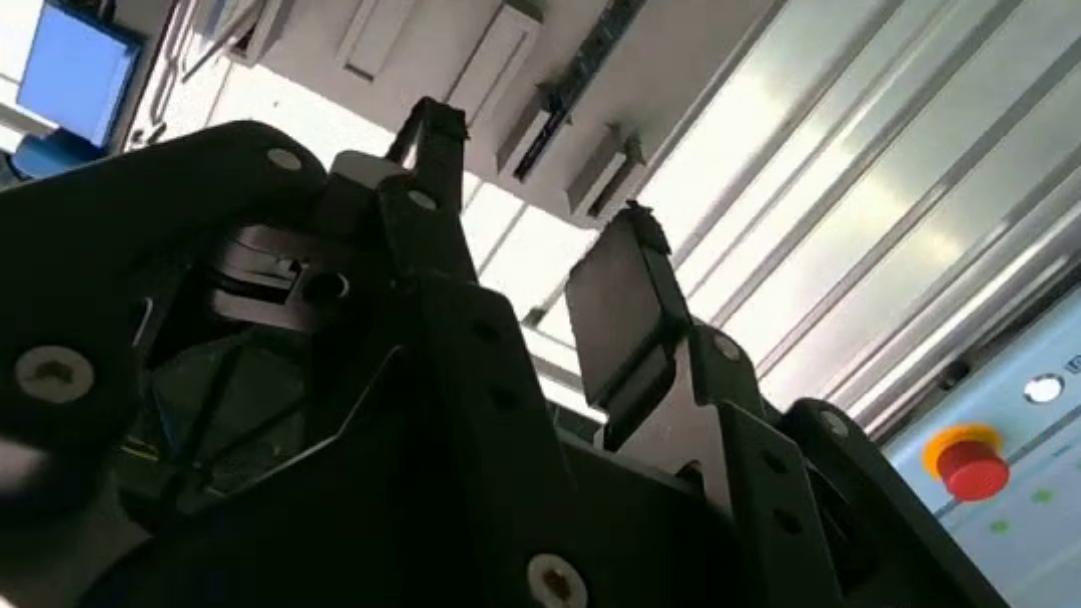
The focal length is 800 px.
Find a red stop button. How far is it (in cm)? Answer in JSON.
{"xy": [973, 470], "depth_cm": 37.3}
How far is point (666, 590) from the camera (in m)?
0.08
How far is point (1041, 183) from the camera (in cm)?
35.2
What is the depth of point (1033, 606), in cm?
46.0
